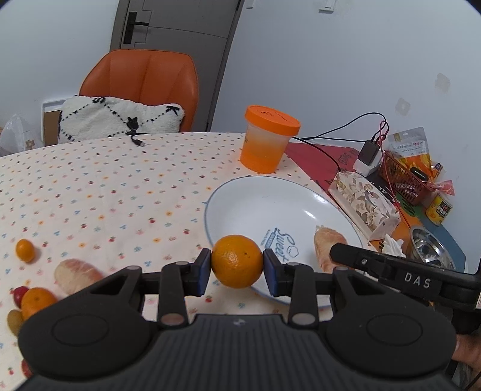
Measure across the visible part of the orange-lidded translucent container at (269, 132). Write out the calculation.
True span: about 12.4 cm
Edges: (252, 170), (276, 110)
Span in pixels = sqrt((276 - 252)^2 + (170 - 110)^2) = 65 px
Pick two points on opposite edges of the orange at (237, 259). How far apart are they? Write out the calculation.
True span: about 3.6 cm
Edges: (237, 235), (237, 288)
Span in pixels = 288 - 235 = 53 px
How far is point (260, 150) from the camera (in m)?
0.40
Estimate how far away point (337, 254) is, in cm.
17.0
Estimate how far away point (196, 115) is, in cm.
174.4
